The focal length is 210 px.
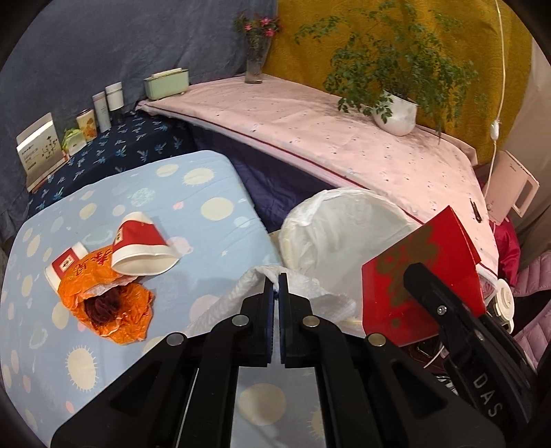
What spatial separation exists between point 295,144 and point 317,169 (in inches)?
2.95

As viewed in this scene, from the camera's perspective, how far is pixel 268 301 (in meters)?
0.10

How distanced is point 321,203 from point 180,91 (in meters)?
0.83

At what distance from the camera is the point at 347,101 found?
0.56 meters

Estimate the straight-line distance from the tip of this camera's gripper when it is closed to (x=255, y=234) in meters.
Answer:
0.18

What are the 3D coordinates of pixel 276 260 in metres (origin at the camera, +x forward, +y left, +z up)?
(0.279, 0.000, -0.049)

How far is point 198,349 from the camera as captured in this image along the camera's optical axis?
66mm

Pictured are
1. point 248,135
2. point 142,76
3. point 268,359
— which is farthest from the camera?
point 142,76

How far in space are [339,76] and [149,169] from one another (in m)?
0.64

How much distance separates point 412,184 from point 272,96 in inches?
24.81

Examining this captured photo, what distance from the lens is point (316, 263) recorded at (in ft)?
1.58

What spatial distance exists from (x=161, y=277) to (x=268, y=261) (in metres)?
0.15

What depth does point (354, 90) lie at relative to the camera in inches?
21.03

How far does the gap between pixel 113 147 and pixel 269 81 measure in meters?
0.87

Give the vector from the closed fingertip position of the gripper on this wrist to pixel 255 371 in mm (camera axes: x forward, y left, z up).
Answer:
(52, 21, -120)

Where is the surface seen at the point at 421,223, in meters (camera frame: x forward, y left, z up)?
(0.325, -0.268, 0.001)

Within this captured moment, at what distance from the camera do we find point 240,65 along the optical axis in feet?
3.30

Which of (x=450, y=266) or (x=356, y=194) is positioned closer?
(x=450, y=266)

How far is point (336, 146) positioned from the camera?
17.78 inches

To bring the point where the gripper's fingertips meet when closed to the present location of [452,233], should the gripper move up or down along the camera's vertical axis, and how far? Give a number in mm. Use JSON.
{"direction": "up", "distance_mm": 29}

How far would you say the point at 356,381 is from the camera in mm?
46

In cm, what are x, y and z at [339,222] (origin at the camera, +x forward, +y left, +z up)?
(41.3, -12.7, 0.3)

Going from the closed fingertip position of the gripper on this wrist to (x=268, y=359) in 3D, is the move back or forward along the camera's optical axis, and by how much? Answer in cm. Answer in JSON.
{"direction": "back", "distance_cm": 6.4}

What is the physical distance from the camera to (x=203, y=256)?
0.894 feet

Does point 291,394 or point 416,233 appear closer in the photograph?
point 416,233

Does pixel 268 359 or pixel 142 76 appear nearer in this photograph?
pixel 268 359

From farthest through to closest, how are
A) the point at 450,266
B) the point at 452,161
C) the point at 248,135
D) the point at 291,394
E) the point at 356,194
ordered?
the point at 452,161
the point at 248,135
the point at 356,194
the point at 291,394
the point at 450,266
